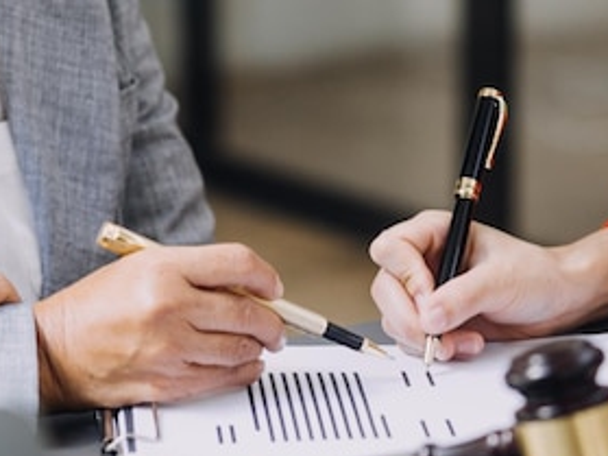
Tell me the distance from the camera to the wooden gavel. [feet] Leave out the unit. 3.3
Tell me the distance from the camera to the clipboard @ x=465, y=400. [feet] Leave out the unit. 4.2
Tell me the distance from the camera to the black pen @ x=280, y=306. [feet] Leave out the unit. 4.3
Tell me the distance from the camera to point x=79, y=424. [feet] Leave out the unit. 4.2
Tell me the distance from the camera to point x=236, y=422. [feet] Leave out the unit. 4.1
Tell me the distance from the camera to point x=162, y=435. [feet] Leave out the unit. 4.0
